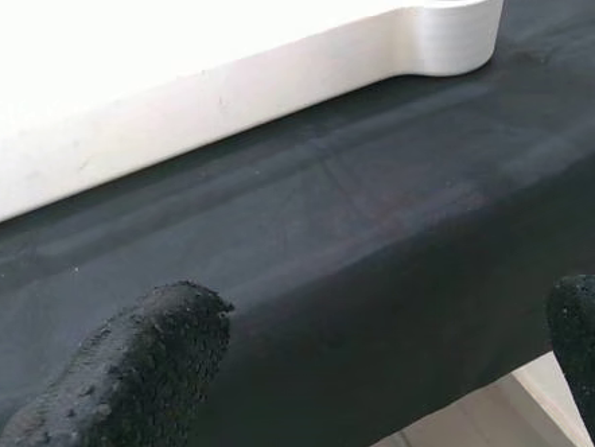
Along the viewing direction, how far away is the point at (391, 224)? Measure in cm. 18.6 centimeters
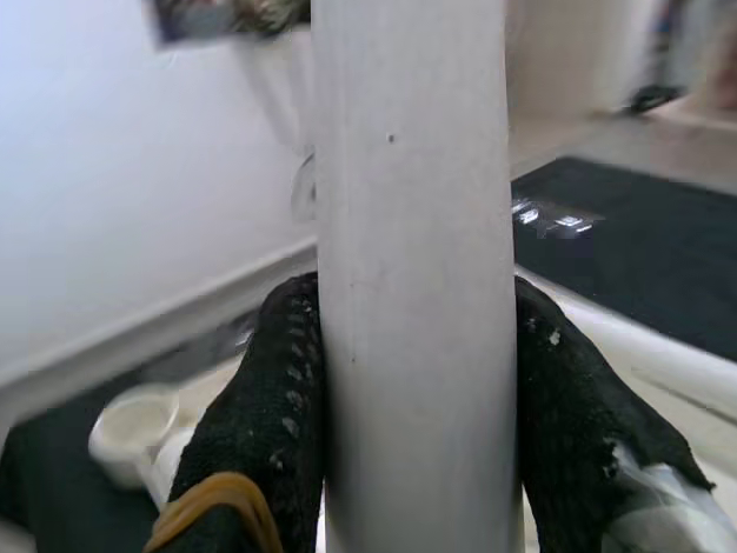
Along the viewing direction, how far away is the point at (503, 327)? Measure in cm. 7.3 centimeters
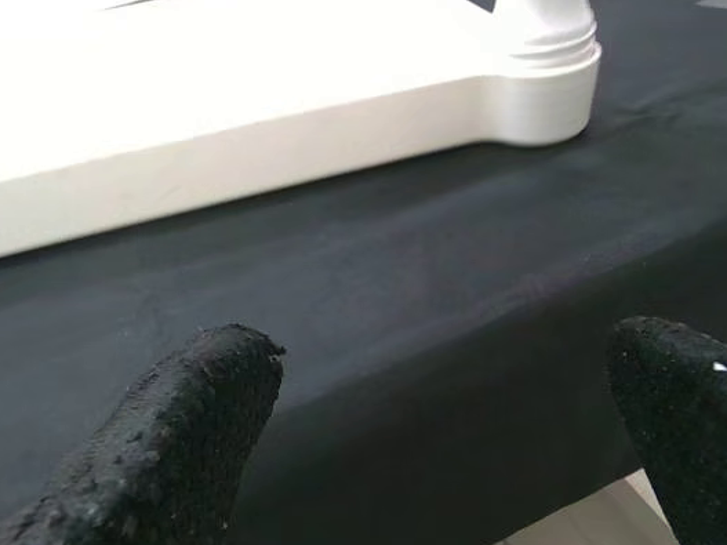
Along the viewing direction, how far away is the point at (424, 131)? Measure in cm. 28.3 centimeters
